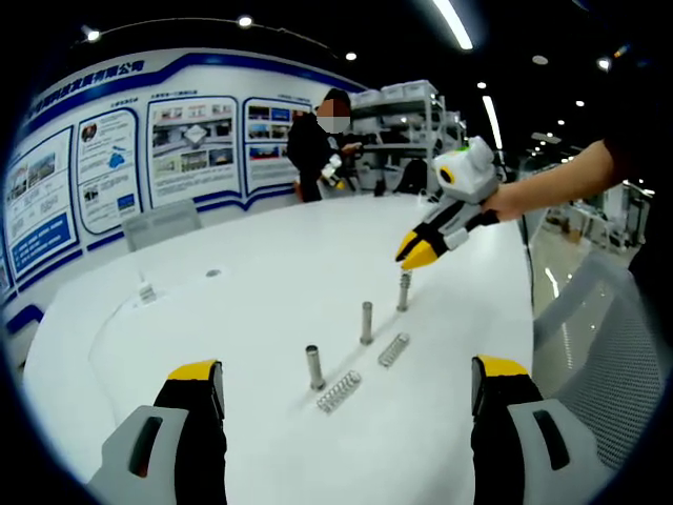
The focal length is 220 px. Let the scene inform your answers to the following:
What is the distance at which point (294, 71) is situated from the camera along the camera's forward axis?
2009 mm

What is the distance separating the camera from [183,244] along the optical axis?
0.685 metres

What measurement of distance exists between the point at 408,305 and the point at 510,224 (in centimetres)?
91.8

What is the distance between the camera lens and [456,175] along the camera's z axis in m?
0.240

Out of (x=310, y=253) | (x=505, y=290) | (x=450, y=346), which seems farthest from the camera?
(x=310, y=253)

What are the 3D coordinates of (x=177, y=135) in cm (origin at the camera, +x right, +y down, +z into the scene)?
(-150.5, -111.6, 136.9)

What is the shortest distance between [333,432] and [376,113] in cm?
323.3

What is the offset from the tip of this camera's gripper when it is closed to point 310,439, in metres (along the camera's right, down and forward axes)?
(-0.032, 0.102, 0.033)

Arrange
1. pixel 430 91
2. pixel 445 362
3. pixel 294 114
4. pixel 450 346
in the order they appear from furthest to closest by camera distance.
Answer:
1. pixel 294 114
2. pixel 430 91
3. pixel 450 346
4. pixel 445 362

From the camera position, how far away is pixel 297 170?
2537 millimetres

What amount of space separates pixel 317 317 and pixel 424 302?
0.175 metres

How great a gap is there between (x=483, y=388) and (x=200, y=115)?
243.7 cm

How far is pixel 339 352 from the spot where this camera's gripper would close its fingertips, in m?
0.150

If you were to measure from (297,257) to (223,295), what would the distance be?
21.4 cm

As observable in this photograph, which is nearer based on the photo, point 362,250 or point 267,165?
point 362,250

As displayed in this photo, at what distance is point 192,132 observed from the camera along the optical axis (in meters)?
1.479

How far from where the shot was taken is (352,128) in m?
2.981

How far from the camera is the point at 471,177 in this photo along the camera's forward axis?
0.753 feet

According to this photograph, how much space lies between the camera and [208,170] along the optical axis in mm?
1745

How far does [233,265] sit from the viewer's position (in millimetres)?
499

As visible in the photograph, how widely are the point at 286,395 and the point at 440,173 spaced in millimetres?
328

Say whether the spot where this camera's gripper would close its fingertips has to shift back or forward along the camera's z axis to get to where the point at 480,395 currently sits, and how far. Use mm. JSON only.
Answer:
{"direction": "back", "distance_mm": 48}

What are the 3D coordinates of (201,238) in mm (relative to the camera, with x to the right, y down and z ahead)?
(-556, -78, 746)

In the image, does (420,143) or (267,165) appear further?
(267,165)

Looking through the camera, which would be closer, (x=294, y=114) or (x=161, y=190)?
(x=161, y=190)

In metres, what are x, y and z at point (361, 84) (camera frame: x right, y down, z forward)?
(0.301, -2.895, 2.891)

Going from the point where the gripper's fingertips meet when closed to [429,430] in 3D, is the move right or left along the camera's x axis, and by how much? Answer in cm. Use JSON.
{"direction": "right", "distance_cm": 7.6}
